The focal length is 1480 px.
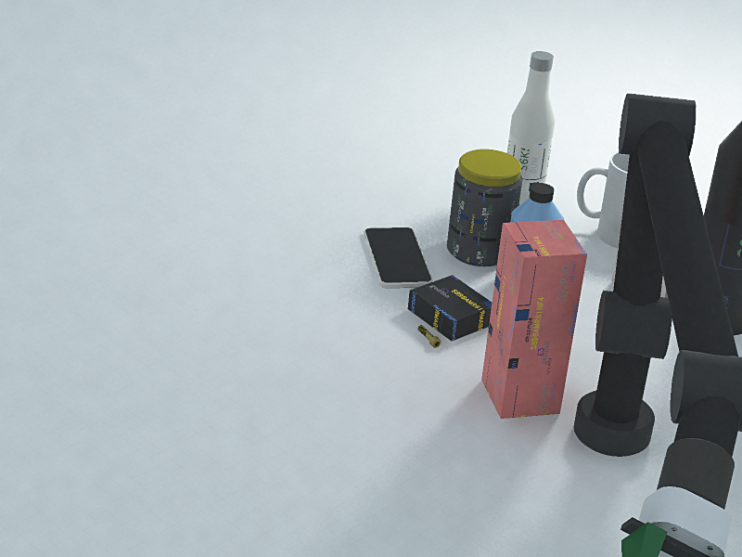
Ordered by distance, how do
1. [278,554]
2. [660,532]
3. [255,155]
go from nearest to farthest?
[660,532], [278,554], [255,155]

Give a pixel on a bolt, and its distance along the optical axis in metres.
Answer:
[429, 337], 1.786 metres

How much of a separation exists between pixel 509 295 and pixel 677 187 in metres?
0.234

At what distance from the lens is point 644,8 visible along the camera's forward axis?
281.7 centimetres

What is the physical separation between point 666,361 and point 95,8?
1.315 meters

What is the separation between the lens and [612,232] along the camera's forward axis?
2.016 metres

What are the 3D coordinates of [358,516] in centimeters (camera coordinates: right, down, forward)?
(-1.3, 24.3, 151.1)

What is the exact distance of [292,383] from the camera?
1.700 meters

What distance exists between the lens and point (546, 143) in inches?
79.83

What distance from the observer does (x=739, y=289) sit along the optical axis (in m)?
1.818

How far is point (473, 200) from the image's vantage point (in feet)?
6.240

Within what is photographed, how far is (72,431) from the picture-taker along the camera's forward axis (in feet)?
5.239

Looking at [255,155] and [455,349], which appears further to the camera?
[255,155]

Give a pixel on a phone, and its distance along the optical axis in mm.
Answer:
[397, 257], 1943 mm

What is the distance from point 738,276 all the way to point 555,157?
505 mm

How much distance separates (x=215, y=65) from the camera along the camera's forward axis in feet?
8.033

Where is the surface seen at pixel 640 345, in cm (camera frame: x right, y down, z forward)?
(28.4, 7.1, 155.9)

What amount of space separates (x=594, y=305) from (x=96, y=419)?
25.87 inches

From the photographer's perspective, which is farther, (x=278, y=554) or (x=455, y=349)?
(x=455, y=349)
